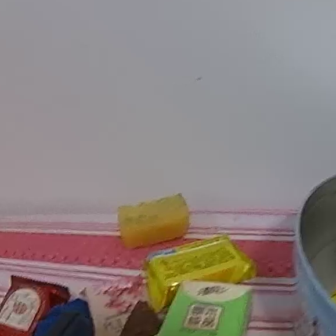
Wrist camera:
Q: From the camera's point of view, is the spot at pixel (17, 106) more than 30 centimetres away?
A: yes
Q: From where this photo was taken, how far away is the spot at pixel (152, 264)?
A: 25.8 centimetres
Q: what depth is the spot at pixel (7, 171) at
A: 42.8 centimetres
